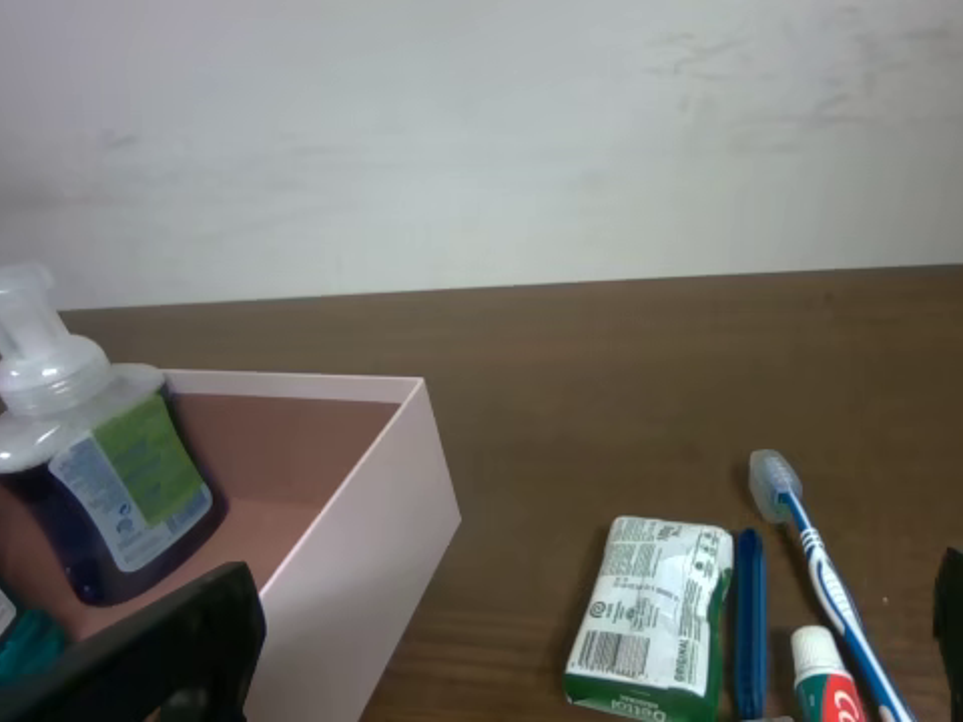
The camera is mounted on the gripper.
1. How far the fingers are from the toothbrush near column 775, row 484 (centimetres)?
25.3
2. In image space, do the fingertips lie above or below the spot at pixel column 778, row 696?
above
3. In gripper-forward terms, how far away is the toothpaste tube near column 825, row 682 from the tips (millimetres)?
90
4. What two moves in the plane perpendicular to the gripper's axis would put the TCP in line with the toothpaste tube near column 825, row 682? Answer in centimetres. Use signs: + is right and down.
[8.9, 12.8]
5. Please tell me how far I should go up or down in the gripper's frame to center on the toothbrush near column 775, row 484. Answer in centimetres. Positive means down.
12.1
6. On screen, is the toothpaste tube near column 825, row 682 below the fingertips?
yes
